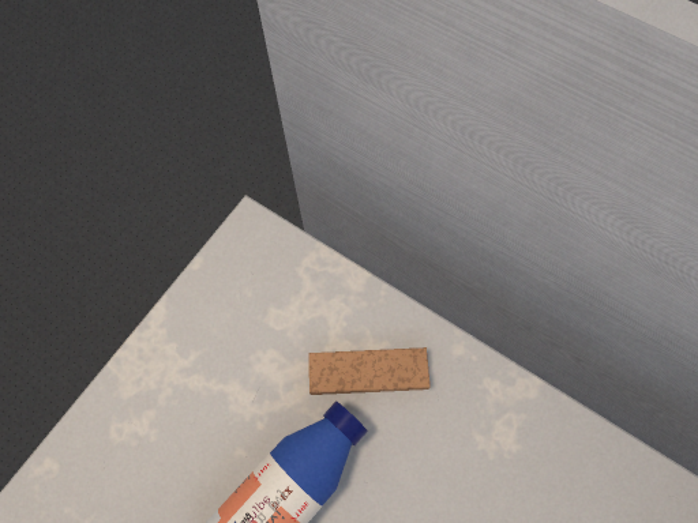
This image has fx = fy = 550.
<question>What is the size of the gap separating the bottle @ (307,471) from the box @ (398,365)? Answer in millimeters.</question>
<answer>About 10 millimeters.</answer>
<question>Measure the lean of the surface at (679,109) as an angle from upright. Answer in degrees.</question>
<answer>About 0 deg.</answer>
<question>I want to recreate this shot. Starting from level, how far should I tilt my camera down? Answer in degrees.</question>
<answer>About 69 deg.</answer>
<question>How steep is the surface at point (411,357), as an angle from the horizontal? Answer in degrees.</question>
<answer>About 0 deg.</answer>
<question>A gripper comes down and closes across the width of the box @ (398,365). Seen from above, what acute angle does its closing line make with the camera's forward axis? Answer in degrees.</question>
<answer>About 3 deg.</answer>
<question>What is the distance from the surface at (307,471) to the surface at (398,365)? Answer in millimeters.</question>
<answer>About 102 millimeters.</answer>
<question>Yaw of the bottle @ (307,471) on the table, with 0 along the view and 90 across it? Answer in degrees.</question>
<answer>About 44 deg.</answer>
